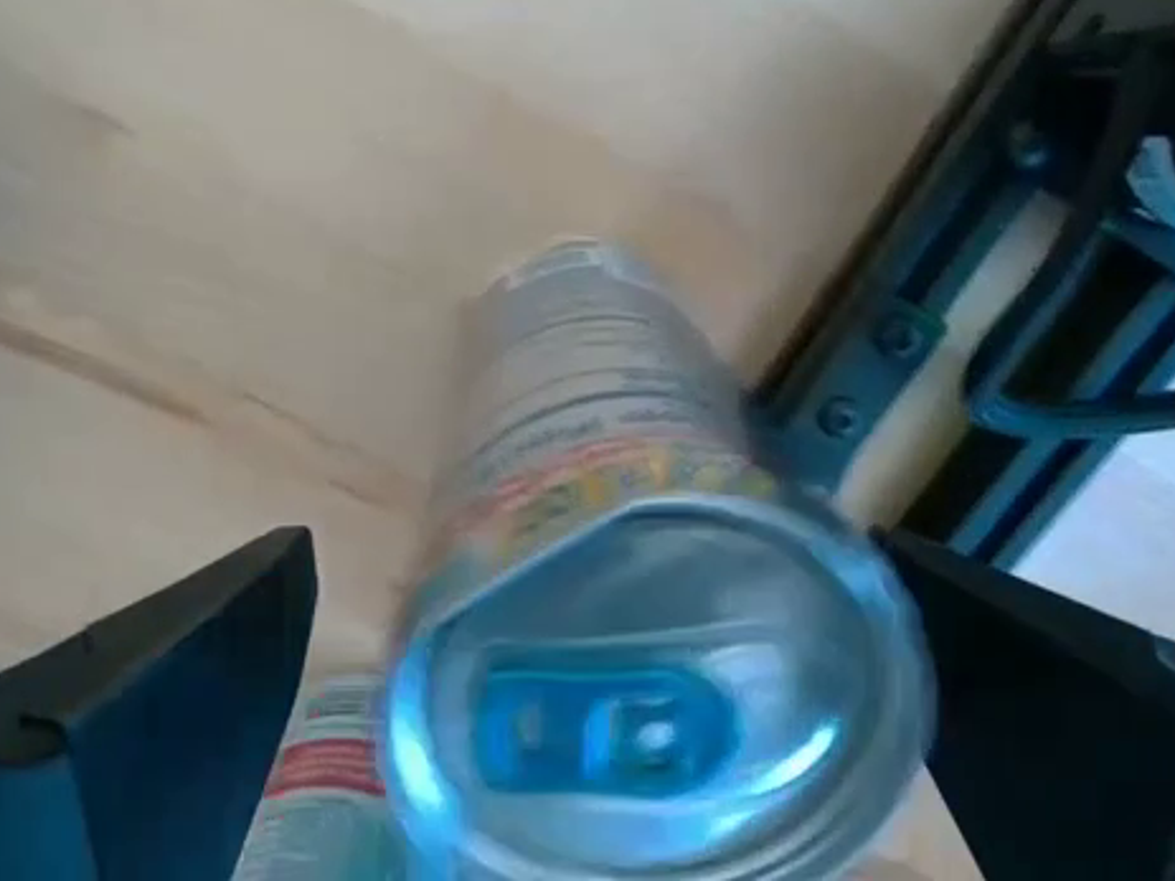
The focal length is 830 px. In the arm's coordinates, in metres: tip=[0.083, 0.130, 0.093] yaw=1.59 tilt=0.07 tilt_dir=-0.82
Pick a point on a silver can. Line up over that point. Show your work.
Silver can: pixel (656, 724)
Where the gripper would land: (603, 563)
Gap right in the picture: about 0.004 m
Gap up in the picture: about 0.000 m
Picture right, in the arm's axes = (cos(yaw), sin(yaw)) = (cos(1.59), sin(1.59)) = (-0.019, 1.000)
Picture up, in the arm's axes = (-sin(yaw), cos(yaw)) = (-1.000, -0.019)
Move = gap right * picture right + gap up * picture up = 0.004 * (-0.019, 1.000) + 0.000 * (-1.000, -0.019) = (0.000, 0.004) m
Goal = tip + move = (0.083, 0.130) + (0.000, 0.004) = (0.083, 0.134) m
Distance to move = sqrt(0.000^2 + 0.004^2) = 0.004 m
Lined up before the move (within 0.02 m)? 0.004 < 0.02, so yes
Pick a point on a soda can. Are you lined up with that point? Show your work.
Soda can: pixel (321, 839)
Where the gripper would land: (603, 563)
Gap right in the picture: about -0.057 m
Gap up in the picture: about -0.095 m
Picture right, in the arm's axes = (cos(yaw), sin(yaw)) = (cos(1.59), sin(1.59)) = (-0.019, 1.000)
Picture up, in the arm's axes = (-sin(yaw), cos(yaw)) = (-1.000, -0.019)
Move = gap right * picture right + gap up * picture up = -0.057 * (-0.019, 1.000) + (-0.095) * (-1.000, -0.019) = (0.096, -0.055) m
Goal = tip + move = (0.083, 0.130) + (0.096, -0.055) = (0.179, 0.075) m
Distance to move = sqrt(0.096^2 + (-0.055)^2) = 0.111 m
Lined up (within 0.02 m)? 0.111 >= 0.02, so no
